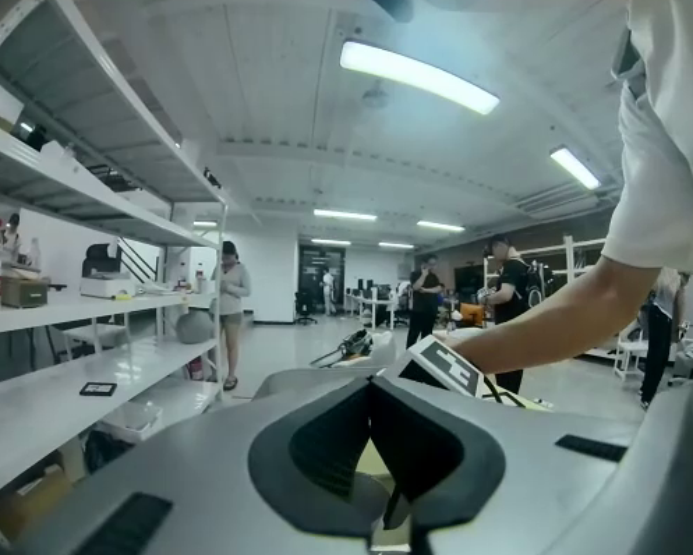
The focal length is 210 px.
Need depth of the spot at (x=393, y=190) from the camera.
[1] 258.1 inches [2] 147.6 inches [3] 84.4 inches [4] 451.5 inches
[2] 147.6 inches

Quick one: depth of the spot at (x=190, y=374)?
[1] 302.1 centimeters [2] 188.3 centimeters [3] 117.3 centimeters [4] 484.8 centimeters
[2] 188.3 centimeters

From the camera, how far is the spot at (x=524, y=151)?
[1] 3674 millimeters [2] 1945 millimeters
[2] 1945 millimeters

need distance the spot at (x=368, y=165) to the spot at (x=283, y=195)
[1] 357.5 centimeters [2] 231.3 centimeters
[2] 231.3 centimeters

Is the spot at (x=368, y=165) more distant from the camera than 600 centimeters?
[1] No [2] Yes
[1] No

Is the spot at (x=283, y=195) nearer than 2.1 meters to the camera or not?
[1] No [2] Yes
[1] No

